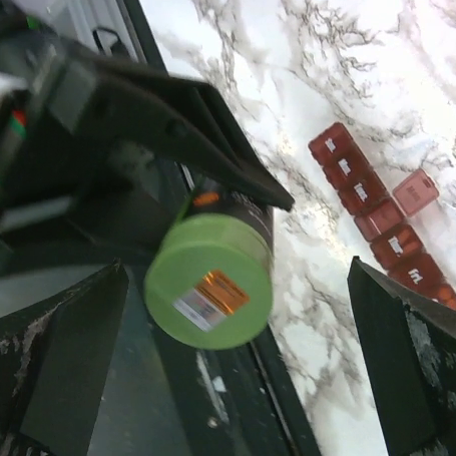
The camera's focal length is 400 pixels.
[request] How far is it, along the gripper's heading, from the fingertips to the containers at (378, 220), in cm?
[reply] about 14.0cm
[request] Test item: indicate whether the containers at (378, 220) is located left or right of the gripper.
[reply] right
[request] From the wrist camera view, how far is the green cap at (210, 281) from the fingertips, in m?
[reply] about 0.011m
